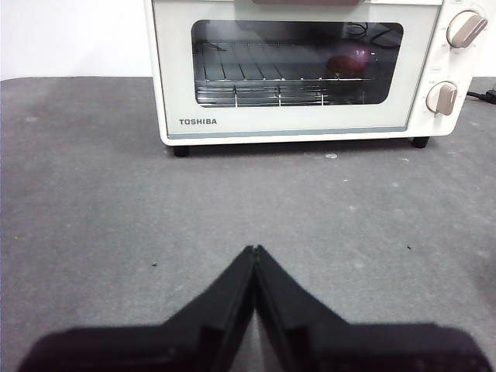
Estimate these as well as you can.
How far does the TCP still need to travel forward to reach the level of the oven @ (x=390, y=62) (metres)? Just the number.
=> 0.305
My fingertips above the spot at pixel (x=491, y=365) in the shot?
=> yes
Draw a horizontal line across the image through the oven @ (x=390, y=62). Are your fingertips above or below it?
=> below
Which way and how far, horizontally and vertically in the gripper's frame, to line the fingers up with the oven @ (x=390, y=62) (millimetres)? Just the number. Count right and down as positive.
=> (148, -63)
